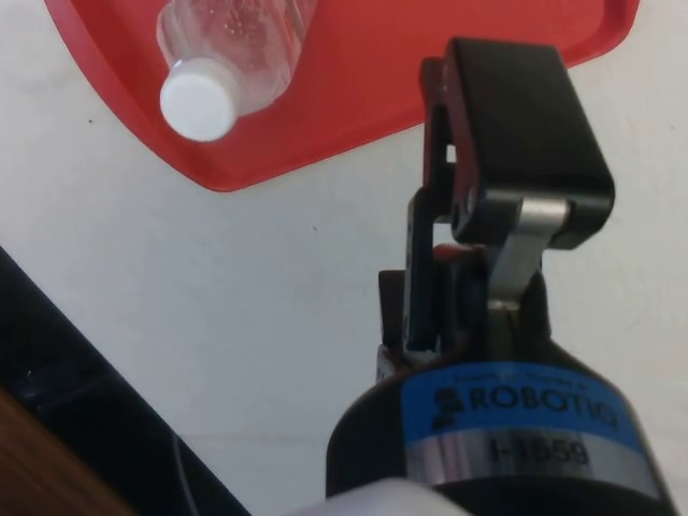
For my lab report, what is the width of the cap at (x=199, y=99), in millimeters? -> Just about 32 millimeters.
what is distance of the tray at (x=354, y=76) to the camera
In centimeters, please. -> It's 49.6 centimeters away.
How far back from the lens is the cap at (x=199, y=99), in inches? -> I'd estimate 10.7 inches.
